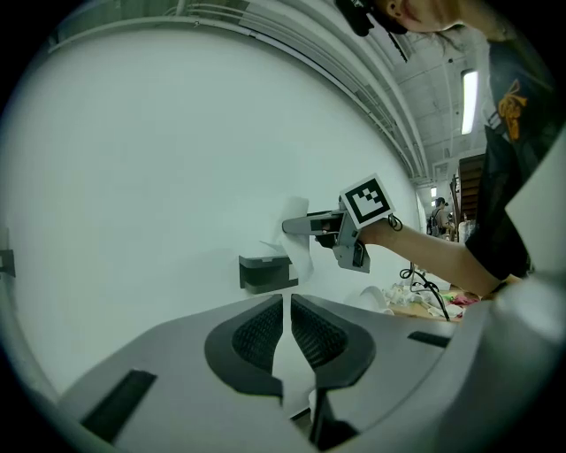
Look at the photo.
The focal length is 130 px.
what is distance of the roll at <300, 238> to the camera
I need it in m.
About 0.268 meters
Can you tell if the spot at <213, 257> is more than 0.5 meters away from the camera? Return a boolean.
False
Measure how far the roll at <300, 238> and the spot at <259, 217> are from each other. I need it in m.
About 0.185 meters
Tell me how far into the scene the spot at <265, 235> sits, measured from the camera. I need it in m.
About 0.413 meters
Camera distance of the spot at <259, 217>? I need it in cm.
About 40.8 centimeters
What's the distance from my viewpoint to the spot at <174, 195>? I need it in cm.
About 28.4 centimeters
